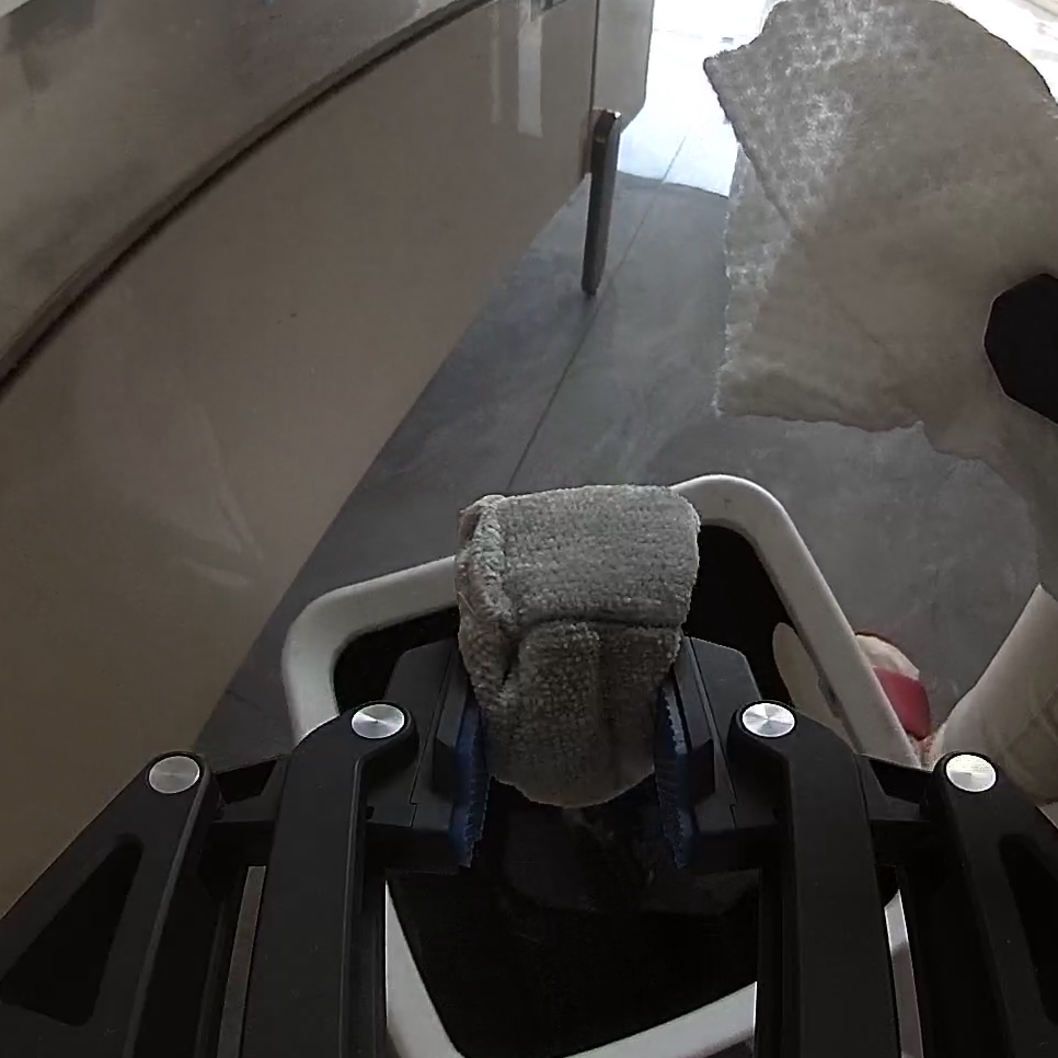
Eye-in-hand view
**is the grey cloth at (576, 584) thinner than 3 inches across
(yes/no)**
Yes

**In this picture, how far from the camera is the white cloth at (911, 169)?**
3.0 inches

